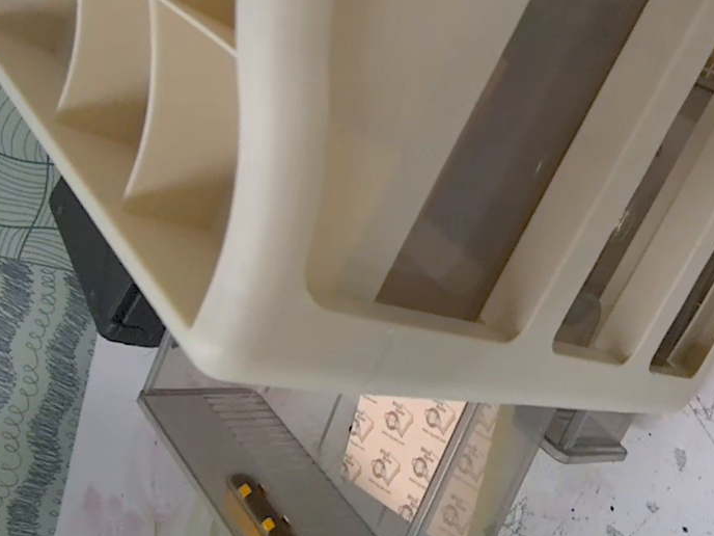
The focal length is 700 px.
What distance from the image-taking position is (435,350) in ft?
0.568

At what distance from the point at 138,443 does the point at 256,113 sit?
22.79 inches

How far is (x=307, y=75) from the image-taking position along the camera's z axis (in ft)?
0.396

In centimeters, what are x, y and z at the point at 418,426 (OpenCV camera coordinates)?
(2.9, 6.3, 30.4)

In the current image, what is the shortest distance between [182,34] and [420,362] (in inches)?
3.40

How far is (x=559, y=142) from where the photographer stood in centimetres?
19.1

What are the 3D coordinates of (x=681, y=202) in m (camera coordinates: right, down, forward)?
(0.120, -0.023, 0.239)

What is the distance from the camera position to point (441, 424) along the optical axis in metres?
0.293

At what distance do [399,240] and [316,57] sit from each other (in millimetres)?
51

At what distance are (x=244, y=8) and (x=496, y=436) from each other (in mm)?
167

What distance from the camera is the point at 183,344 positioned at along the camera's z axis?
5.84 inches

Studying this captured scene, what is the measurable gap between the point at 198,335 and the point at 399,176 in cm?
4.9

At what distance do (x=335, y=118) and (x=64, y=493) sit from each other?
67.8 centimetres

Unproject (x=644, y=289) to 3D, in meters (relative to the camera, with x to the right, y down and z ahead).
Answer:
(0.107, 0.007, 0.242)

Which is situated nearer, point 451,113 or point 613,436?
point 451,113

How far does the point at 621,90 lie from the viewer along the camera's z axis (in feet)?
0.604

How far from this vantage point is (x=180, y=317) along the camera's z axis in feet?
0.494

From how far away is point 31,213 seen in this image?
0.755 m

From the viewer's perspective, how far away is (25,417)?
758 millimetres
